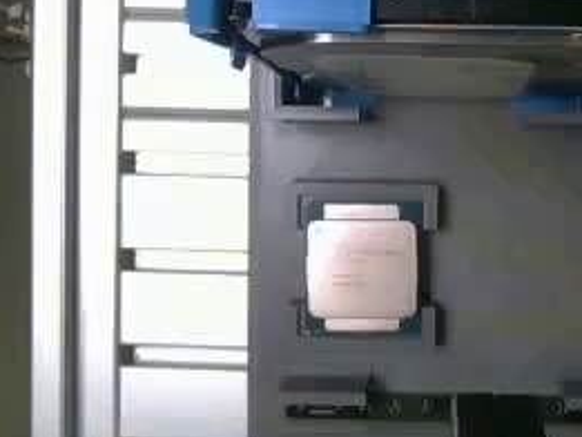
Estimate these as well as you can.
Pixel (511,43) nearer to the lens than pixel (215,166)?
=> Yes.
Pixel (411,362) nearer to the lens than pixel (270,47)?
=> No.
Pixel (355,36) nearer to the lens than pixel (79,5)?
=> Yes.
Camera distance of pixel (212,206)? (Unit: millimeters) Tell me briefly.
=> Along the camera's viewing axis, pixel (212,206) is 365 mm out.
how far apart pixel (270,47) and pixel (411,362)
(Unit: millimeters) Tell me briefly.
=> Pixel (411,362) lies at a distance from pixel (270,47) of about 175 mm.
